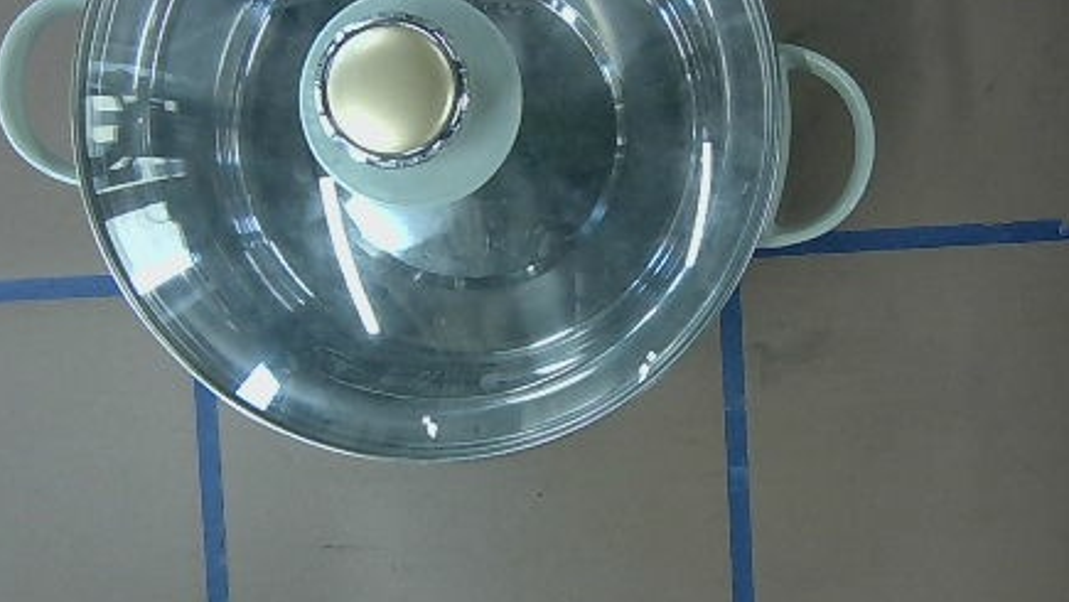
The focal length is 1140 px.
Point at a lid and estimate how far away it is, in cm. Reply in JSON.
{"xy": [433, 94], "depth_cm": 32.5}
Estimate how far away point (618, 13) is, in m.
0.44
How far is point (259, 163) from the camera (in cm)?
44.4
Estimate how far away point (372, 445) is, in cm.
40.5
